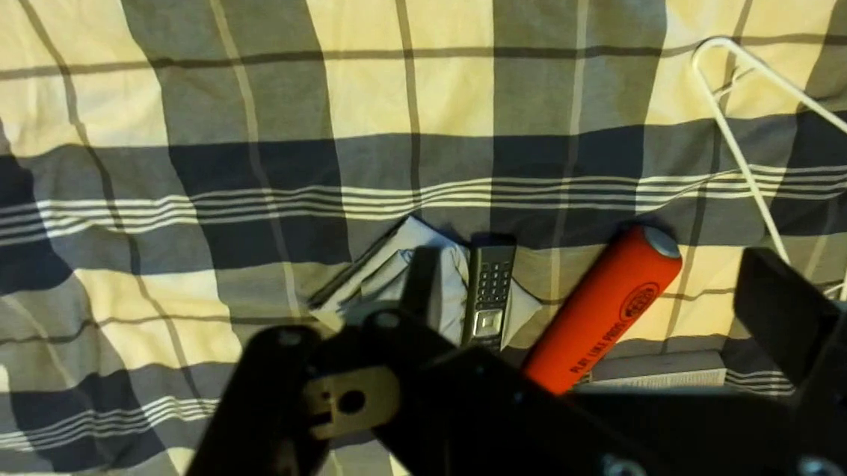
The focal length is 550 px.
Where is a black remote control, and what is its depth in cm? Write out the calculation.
Location: (493, 249)
Edge pixels: (468, 290), (509, 295)
Apparent size = sqrt((509 - 468)**2 + (295 - 290)**2) = 41 px
Actual size ~ 4.9 cm
Distance from the camera = focal length * actual size / apparent size = 550 * 4.9 / 41 = 65.7 cm
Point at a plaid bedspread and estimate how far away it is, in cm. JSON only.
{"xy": [277, 92], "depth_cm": 51.2}
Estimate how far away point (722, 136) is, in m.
0.549
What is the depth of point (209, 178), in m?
0.554
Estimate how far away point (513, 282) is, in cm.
64.3
